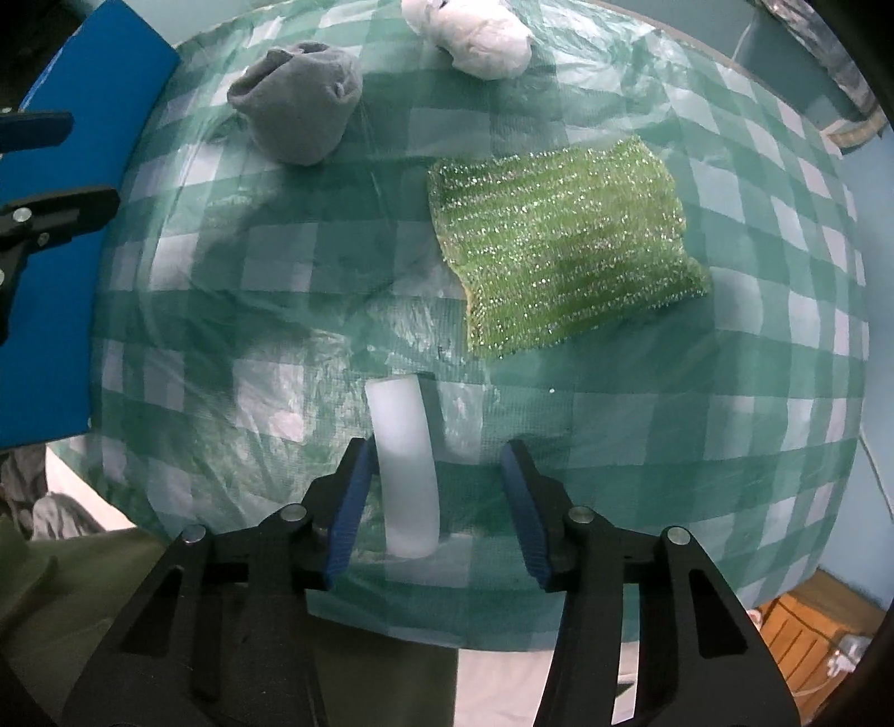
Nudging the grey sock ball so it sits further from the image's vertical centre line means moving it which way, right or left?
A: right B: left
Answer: B
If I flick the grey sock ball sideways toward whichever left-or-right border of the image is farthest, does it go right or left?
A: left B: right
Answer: B
